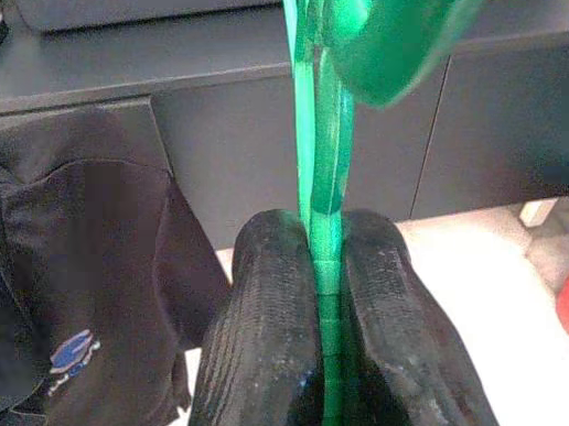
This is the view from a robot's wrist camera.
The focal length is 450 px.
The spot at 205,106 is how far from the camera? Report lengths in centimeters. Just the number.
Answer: 54.1
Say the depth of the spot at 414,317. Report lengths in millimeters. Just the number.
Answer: 63
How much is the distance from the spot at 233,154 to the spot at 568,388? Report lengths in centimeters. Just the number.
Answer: 73.6
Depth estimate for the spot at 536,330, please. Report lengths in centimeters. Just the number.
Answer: 88.9
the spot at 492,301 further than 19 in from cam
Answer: yes
